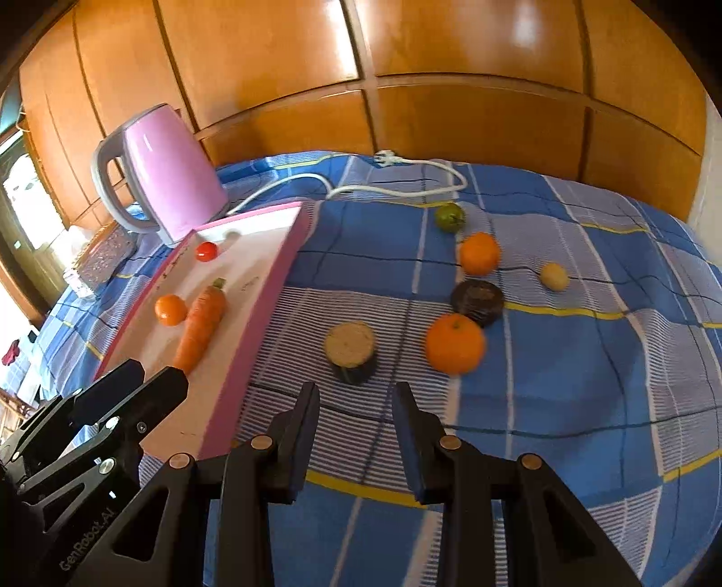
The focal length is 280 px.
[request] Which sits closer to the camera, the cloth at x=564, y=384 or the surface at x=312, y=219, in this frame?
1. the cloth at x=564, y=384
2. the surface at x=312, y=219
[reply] 1. the cloth at x=564, y=384
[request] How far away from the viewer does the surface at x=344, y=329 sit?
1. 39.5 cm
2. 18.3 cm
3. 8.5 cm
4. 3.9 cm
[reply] 2. 18.3 cm
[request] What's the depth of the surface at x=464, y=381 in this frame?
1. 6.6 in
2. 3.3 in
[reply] 1. 6.6 in
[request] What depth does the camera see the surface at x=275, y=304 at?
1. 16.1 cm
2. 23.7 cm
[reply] 2. 23.7 cm
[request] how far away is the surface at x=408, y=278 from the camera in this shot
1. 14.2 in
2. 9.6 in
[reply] 2. 9.6 in
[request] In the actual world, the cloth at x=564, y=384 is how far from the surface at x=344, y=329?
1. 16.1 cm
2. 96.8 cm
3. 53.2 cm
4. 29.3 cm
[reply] 1. 16.1 cm
